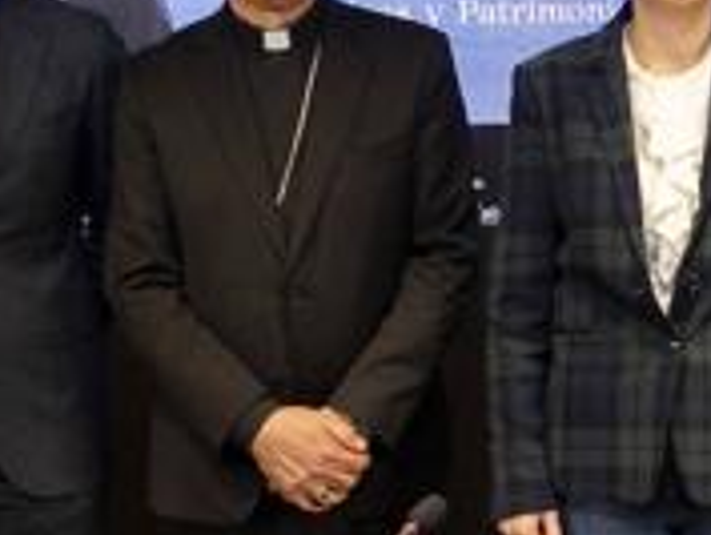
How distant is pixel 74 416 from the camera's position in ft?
10.8

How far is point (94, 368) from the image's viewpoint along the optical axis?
3.32 meters

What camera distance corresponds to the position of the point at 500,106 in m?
3.84

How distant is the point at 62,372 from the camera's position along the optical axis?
129 inches

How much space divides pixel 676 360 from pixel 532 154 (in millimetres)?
358

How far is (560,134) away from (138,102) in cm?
65

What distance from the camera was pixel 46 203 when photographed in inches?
128

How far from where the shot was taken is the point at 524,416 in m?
2.98

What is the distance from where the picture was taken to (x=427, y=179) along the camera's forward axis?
3.14 meters

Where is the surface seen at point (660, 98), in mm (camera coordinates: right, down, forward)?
(435, -240, 2983)

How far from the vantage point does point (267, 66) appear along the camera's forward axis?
3.18m

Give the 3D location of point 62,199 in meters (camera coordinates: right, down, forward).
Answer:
(-0.44, -0.10, 3.27)

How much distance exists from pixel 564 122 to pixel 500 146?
84 centimetres

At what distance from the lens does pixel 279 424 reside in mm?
3003

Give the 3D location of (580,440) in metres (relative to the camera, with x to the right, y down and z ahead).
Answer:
(0.31, 0.24, 2.95)

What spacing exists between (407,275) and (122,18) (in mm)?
1006

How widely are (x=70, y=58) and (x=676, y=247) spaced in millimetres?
993
